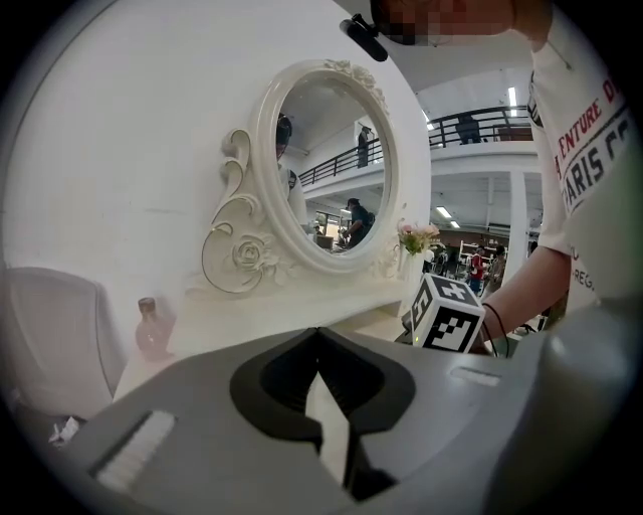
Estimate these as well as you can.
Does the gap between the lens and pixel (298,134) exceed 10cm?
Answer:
Yes.
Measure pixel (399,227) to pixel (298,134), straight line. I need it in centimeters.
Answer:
48.2cm.
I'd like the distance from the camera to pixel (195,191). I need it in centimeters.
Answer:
23.0cm.
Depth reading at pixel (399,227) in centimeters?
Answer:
56.1cm.
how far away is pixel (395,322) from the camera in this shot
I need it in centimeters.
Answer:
42.7cm.
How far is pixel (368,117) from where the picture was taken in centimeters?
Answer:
43.4cm.
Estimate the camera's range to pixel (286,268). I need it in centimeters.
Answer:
32.9cm.
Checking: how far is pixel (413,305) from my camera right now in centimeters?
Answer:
18.7cm.
